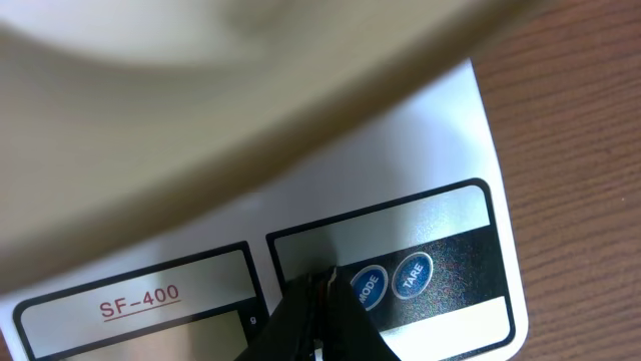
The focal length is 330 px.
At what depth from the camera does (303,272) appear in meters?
0.10

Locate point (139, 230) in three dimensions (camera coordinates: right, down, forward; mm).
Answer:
(-53, 14, 94)

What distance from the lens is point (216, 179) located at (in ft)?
0.31

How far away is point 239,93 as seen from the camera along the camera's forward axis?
9.6 centimetres

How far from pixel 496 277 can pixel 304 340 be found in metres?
0.07

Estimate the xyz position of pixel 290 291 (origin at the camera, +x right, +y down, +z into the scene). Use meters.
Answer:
(-0.008, 0.028, 0.082)

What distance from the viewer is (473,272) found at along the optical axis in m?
0.10

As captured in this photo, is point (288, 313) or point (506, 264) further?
point (506, 264)

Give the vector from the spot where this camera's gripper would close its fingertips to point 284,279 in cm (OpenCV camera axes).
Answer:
(-1.0, -0.5, 0.1)

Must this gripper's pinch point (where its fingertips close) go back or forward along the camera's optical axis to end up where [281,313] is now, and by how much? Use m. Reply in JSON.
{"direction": "back", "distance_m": 0.024}

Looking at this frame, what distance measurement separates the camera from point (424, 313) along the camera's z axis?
100mm

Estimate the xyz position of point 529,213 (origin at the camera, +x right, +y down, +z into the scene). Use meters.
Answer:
(0.076, 0.012, 0.119)

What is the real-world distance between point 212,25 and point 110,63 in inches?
1.23

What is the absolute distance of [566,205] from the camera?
12.0cm

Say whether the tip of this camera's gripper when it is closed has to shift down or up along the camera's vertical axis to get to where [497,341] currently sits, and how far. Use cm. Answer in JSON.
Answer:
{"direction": "down", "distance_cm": 1.8}

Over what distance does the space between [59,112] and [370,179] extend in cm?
9.2

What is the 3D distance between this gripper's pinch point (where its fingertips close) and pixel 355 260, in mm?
15

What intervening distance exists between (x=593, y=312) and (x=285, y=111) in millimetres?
133

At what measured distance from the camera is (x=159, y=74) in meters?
0.09

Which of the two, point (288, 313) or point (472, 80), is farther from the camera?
point (472, 80)

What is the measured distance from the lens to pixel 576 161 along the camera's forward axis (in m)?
0.12

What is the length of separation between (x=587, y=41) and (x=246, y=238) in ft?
0.47

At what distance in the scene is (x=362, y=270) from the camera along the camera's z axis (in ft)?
0.32

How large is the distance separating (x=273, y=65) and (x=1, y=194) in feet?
0.29

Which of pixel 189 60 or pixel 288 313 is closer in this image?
pixel 288 313
